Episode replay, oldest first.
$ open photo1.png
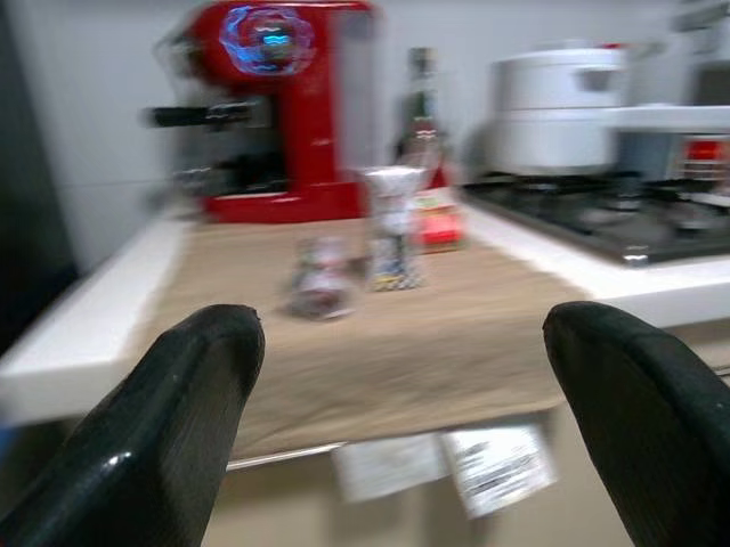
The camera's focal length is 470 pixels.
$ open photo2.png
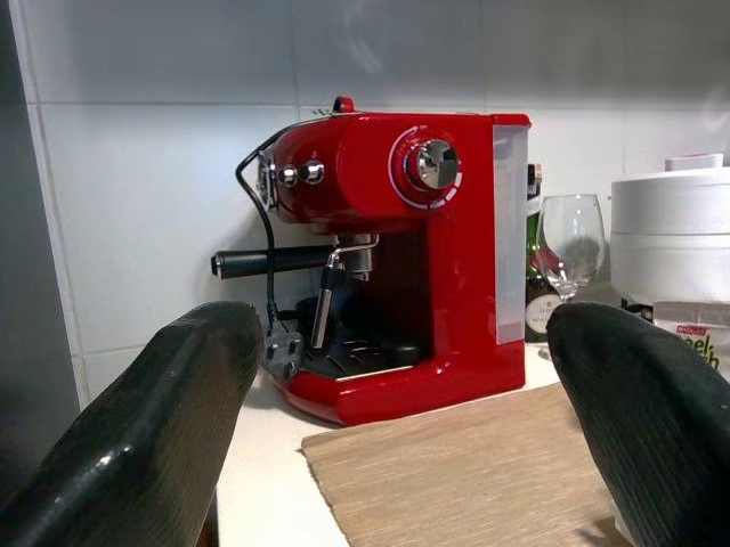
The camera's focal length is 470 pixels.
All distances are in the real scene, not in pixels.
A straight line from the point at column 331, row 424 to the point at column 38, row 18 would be twenty inches long.
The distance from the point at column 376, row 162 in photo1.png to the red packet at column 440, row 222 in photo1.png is nine inches.
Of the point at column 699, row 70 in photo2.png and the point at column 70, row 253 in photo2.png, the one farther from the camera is the point at column 699, row 70 in photo2.png.
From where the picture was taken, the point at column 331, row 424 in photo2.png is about seventeen inches away.
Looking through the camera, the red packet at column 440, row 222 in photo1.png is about nineteen inches away.
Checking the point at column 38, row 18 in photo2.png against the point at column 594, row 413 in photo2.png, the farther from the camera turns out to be the point at column 38, row 18 in photo2.png.
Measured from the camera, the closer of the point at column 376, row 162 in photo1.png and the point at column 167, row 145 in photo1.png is the point at column 376, row 162 in photo1.png.
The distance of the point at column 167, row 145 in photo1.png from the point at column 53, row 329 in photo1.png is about twenty-two inches.
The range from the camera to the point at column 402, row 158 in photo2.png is sixteen inches.
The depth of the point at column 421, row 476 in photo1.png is fourteen inches.
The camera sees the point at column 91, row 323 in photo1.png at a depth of thirteen inches.
